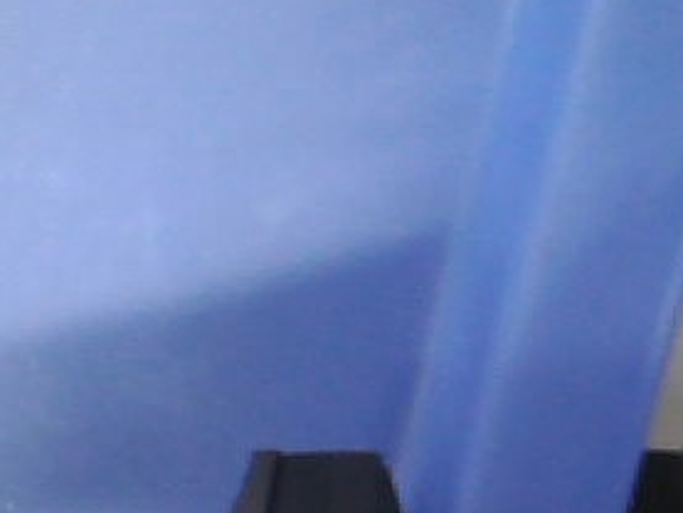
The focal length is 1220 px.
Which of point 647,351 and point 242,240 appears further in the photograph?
point 242,240

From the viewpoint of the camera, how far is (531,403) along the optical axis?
9.5 cm

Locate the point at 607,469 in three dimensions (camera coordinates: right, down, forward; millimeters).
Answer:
(20, 16, 92)

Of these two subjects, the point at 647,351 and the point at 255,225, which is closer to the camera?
the point at 647,351

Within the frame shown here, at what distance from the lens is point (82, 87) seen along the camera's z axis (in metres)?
0.15

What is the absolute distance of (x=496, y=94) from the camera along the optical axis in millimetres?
143

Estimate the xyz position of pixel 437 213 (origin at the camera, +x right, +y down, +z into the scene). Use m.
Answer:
(0.012, -0.005, 0.149)

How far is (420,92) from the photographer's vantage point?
14.7 cm

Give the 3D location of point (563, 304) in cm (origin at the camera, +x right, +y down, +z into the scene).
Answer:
(1.8, 0.4, 9.8)

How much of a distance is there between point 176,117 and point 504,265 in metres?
0.06

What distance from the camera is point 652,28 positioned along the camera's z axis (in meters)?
0.09

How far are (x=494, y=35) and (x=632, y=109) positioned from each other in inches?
2.02

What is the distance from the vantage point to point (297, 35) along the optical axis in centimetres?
14.9

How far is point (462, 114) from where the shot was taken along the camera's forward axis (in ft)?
0.48

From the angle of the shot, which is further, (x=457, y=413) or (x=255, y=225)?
(x=255, y=225)

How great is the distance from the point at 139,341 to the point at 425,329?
0.04 m

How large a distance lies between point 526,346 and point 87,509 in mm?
81

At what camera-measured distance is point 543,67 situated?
121 mm

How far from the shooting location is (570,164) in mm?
98

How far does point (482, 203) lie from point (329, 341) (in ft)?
0.09
